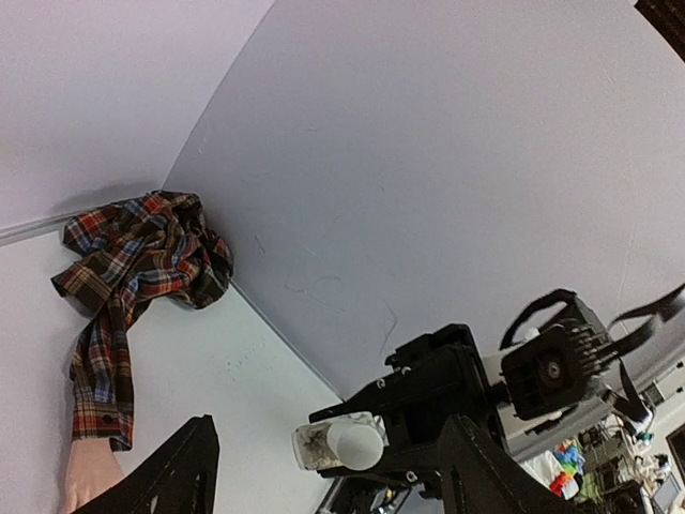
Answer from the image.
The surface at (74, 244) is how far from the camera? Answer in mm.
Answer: It's roughly 551 mm from the lens.
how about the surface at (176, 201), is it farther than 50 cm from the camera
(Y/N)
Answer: Y.
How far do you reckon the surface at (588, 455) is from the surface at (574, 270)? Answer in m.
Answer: I get 2.804 m.
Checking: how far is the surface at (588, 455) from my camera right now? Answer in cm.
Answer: It's about 212.7 cm away.
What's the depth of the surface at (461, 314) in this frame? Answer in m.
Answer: It's about 0.642 m away.
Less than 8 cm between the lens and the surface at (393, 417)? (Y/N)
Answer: N.
